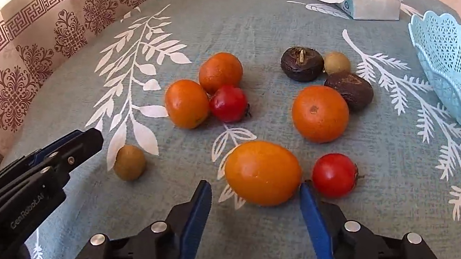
Q: If the large orange near 186,102 and the red tomato near 335,173 swapped places, would the large orange near 186,102 end up farther right in the picture?
A: yes
Q: Should I tell a person facing the camera to turn to their right from the large orange near 186,102 to find the red tomato near 335,173?
A: no
